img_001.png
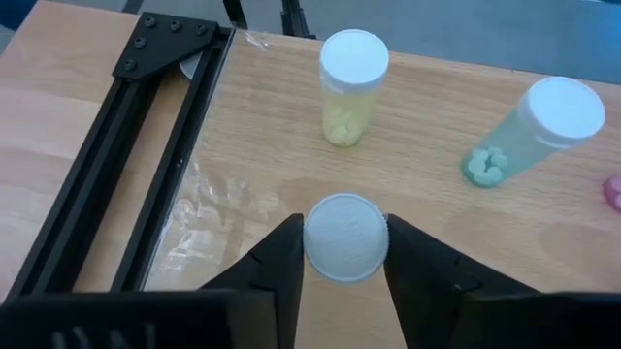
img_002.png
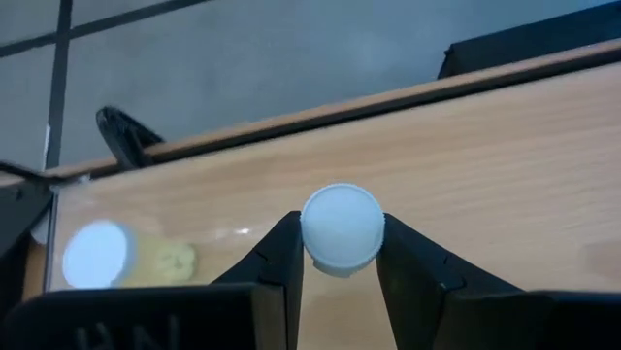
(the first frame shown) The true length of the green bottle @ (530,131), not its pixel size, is 6.4 cm.
